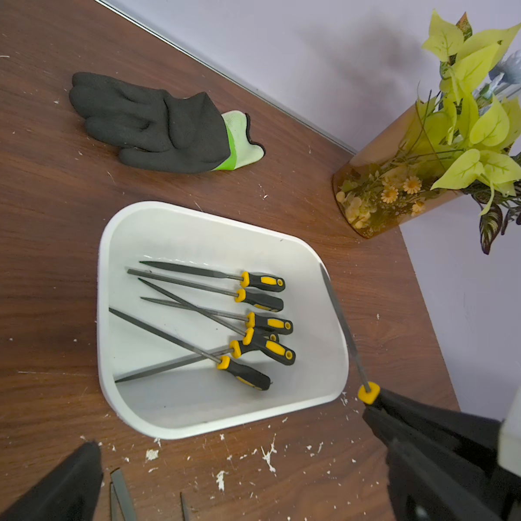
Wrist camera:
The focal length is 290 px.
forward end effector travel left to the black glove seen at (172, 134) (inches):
11.9
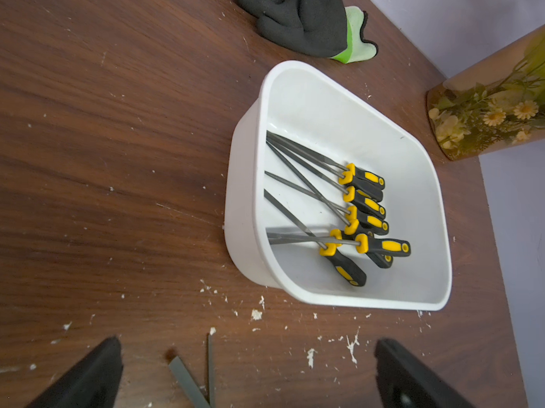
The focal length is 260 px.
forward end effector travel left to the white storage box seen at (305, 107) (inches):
7.1
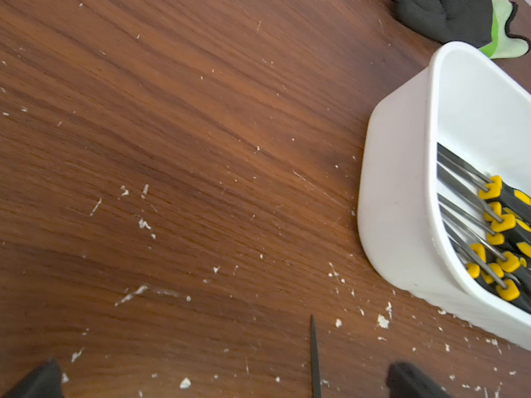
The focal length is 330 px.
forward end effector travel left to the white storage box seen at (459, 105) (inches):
7.9
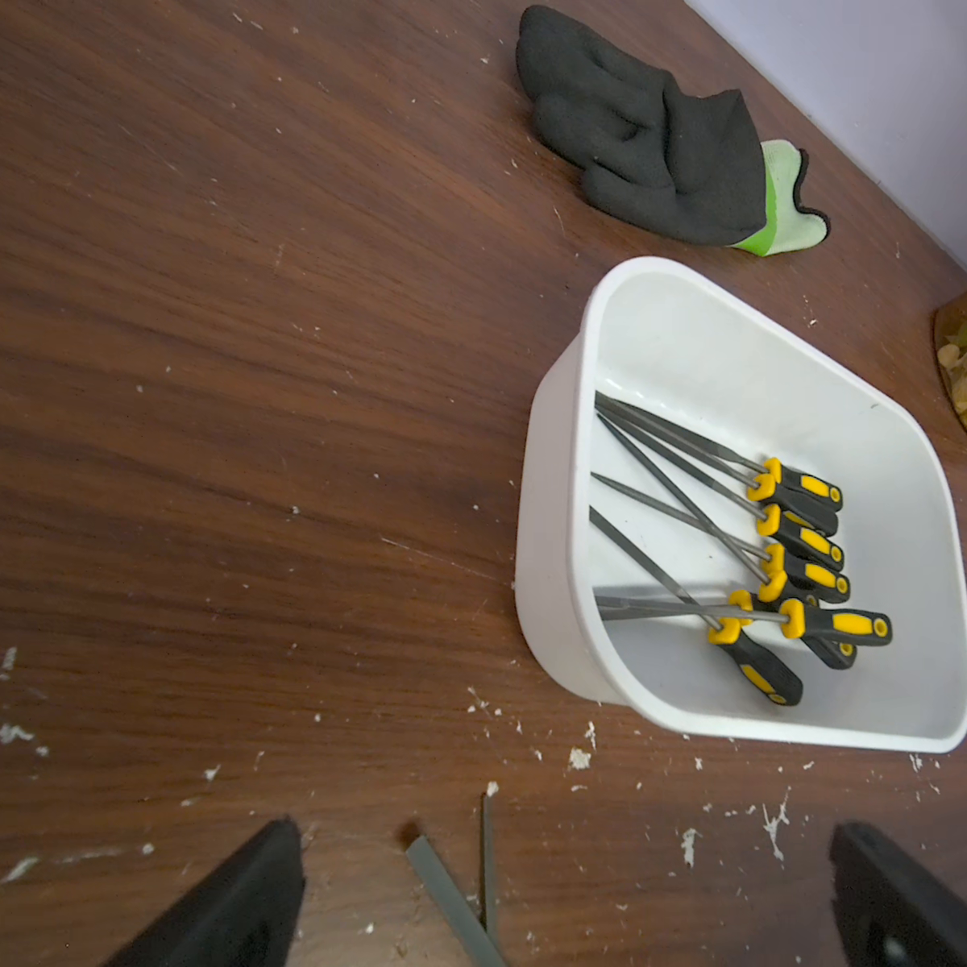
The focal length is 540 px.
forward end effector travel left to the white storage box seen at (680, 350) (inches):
7.5
